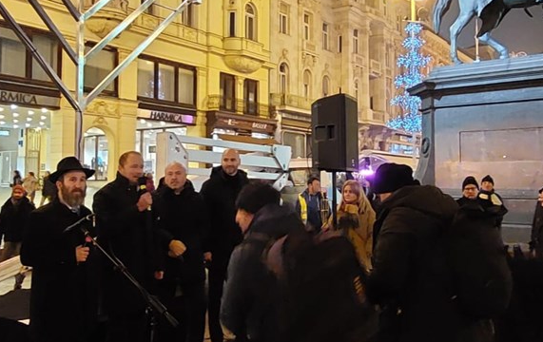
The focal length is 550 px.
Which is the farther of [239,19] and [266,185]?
[239,19]

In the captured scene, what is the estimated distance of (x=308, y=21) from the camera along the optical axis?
3896cm

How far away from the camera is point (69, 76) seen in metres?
24.4

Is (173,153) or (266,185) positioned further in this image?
(173,153)

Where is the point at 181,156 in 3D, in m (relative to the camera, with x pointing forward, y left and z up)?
(10.83, 1.80, 0.29)

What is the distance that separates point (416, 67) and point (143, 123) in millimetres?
15498

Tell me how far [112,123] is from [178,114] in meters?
4.01

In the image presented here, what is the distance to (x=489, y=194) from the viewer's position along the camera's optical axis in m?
6.43

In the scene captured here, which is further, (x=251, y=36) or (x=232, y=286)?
(x=251, y=36)

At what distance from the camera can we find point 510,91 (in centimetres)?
1035

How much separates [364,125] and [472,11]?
3068cm

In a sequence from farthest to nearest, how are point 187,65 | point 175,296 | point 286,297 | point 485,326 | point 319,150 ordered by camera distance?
point 187,65, point 319,150, point 175,296, point 485,326, point 286,297

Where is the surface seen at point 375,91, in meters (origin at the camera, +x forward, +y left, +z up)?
(45.10, -8.50, 6.53)

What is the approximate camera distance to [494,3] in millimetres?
11309

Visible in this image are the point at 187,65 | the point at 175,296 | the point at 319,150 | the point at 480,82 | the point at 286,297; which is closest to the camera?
the point at 286,297

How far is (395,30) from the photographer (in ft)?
154

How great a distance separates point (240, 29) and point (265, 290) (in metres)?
30.0

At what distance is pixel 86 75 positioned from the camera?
24902mm

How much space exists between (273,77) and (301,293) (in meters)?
33.7

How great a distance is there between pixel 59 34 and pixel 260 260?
945 centimetres

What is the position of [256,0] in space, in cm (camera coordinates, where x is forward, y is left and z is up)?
(3258, 92, 1020)

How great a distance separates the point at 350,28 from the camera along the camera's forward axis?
4130 centimetres

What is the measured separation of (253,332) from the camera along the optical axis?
8.35 ft
